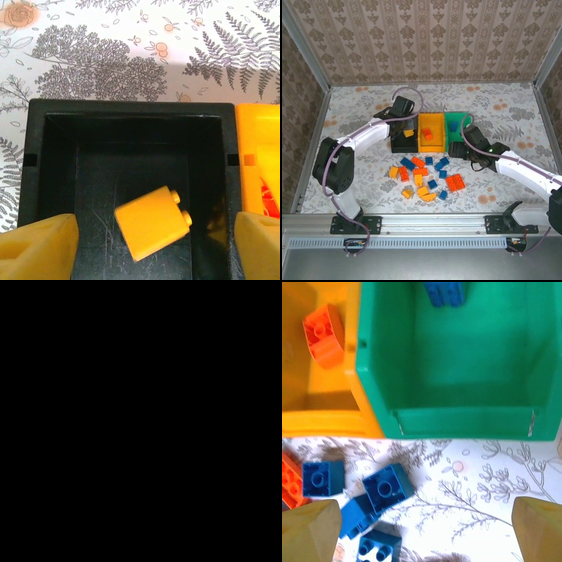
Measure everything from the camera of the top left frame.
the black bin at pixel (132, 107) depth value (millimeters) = 131
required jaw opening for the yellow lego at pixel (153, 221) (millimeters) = 43
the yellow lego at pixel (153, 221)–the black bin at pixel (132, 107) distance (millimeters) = 82
